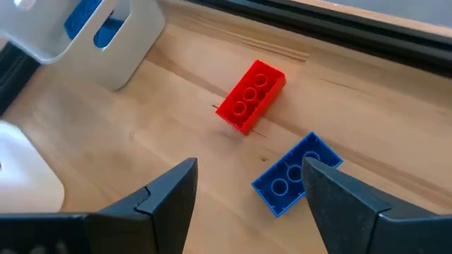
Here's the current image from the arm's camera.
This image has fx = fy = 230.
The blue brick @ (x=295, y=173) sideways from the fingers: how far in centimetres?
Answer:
Right by 4.0 centimetres
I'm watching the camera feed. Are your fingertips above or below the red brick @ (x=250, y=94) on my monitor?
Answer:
Below
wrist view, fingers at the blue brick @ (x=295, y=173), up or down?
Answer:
Down
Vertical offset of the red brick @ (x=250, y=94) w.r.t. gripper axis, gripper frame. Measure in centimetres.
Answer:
Up by 1.0 centimetres
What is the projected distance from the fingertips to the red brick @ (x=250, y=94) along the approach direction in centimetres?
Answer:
Approx. 11.1 centimetres
